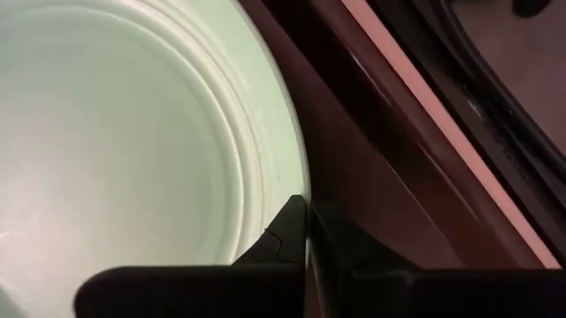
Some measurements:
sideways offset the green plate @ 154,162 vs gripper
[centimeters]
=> Left by 7.5cm.
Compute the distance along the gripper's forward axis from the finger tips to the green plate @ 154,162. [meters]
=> 0.036m.
